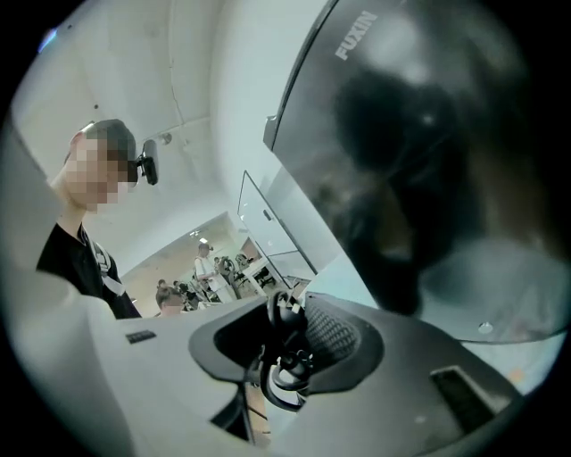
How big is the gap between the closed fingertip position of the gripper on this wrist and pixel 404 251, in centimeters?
14.6

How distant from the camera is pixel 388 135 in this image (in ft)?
0.267

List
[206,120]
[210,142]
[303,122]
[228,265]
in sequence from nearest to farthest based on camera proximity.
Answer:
[303,122] → [228,265] → [206,120] → [210,142]

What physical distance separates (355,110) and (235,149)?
66.63 inches

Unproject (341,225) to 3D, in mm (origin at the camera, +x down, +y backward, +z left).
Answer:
(-1, -192, -82)

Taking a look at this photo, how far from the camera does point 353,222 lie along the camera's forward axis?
0.555 feet

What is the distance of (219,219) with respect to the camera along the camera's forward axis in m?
3.058

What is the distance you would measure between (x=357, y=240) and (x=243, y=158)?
1550 mm

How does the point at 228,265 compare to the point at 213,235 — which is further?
the point at 213,235

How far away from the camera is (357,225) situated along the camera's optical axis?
0.166m

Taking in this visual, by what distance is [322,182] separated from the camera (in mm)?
175

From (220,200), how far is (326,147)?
3.247 m

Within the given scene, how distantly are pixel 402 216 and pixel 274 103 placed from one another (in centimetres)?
97.8

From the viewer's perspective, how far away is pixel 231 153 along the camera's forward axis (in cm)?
154.0

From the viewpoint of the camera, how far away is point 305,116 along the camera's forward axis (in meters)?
0.129

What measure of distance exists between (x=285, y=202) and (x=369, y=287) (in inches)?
51.63

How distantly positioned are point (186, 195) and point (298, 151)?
343.8 cm

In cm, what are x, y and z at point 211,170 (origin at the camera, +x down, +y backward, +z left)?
(-126.1, -267.6, 170.8)

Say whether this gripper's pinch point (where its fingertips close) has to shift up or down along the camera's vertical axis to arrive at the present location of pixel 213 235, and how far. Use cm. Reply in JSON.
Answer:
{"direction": "down", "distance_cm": 22.7}

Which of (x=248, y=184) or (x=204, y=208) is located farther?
(x=204, y=208)

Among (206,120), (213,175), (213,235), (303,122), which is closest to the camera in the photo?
(303,122)

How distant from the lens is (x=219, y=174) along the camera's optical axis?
2.482 meters

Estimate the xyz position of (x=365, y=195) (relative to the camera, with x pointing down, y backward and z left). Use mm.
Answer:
(-34, -134, -87)

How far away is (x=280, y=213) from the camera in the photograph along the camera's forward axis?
1663 mm

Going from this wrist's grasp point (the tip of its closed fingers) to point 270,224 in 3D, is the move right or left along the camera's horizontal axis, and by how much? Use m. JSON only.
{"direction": "left", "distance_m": 0.148}

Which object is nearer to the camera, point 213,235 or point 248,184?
point 248,184

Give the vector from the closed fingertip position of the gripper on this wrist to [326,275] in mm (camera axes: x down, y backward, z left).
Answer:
(200, -539, -213)
